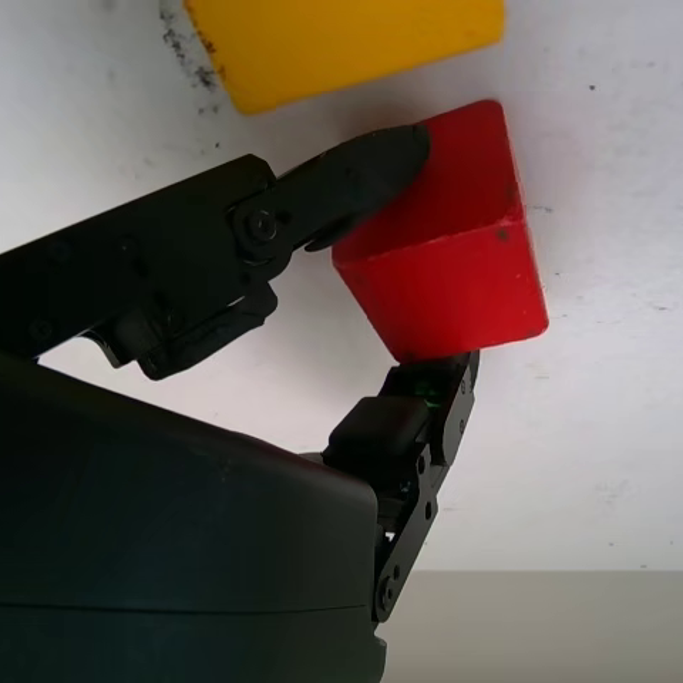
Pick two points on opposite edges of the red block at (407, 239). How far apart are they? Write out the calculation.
True size ~ 4.3 cm
Edge pixels: (332, 256), (525, 215)
Size in the image = sqrt((525 - 332)**2 + (256 - 215)**2) = 197 px
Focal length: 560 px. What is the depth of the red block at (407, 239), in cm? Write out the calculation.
Depth = focal length * true size / size in the image = 560 * 4.3 / 197 = 12.2 cm
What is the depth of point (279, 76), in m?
0.096
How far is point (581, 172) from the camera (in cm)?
16.7
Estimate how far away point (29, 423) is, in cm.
5.2
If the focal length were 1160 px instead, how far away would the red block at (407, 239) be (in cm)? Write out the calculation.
Depth = focal length * true size / size in the image = 1160 * 4.3 / 197 = 25.3 cm
